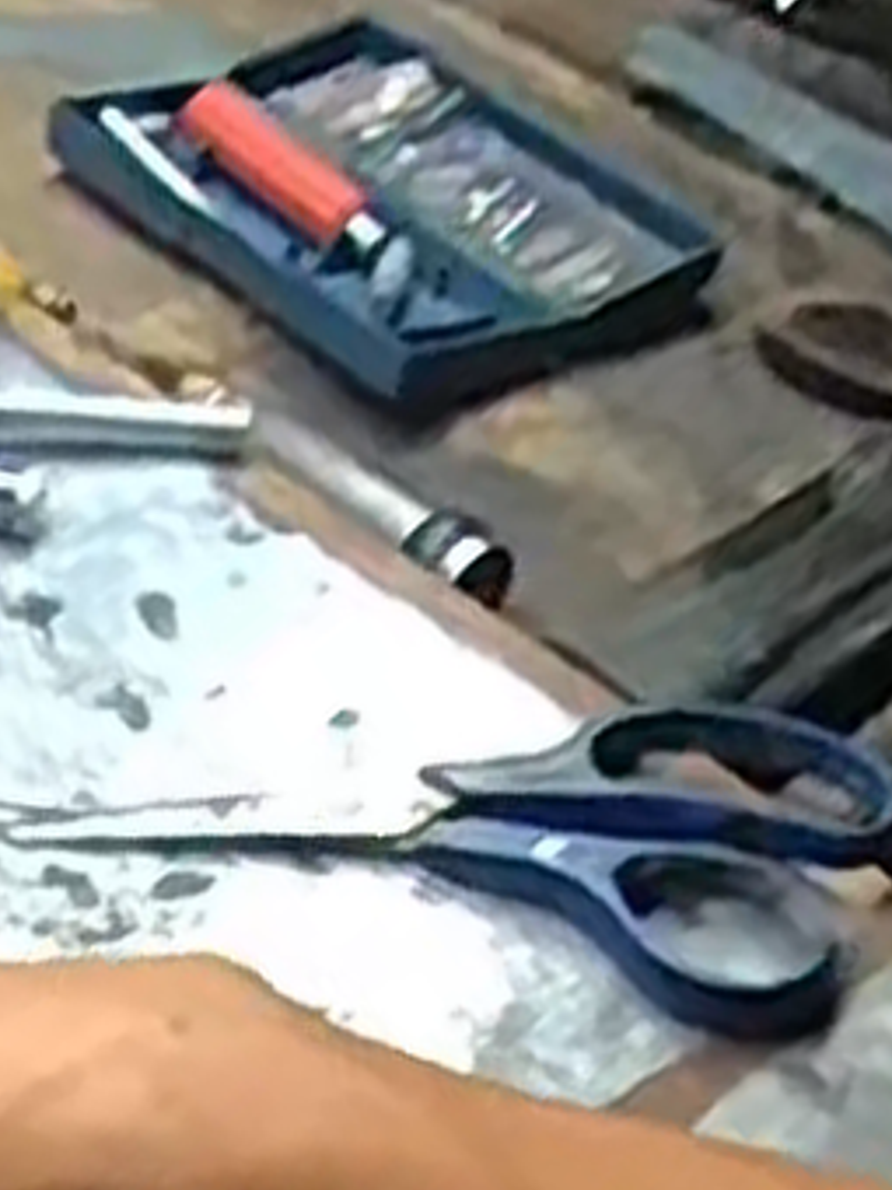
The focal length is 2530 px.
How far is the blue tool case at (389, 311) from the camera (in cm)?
73.5
